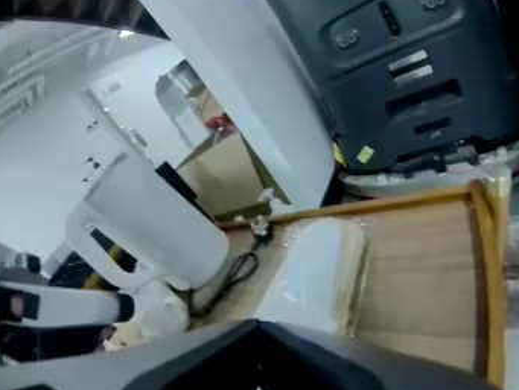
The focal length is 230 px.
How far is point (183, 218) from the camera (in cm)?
39.0
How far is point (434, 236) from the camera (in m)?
0.199
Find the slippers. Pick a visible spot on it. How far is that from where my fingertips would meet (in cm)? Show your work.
Where the fingertips would meet: at (250, 321), depth ≈ 10.7 cm
Slippers: at (314, 267), depth ≈ 24.4 cm
Forward = object depth − fingertip depth = 24.4 − 10.7 = 13.7 cm
Right of the fingertips ≈ 6.1 cm
Down from the fingertips ≈ 0.6 cm
Distance = √(forward² + right² + down²) = √(13.7² + 6.1² + 0.6²) = 15.0 cm
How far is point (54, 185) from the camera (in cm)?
215.3
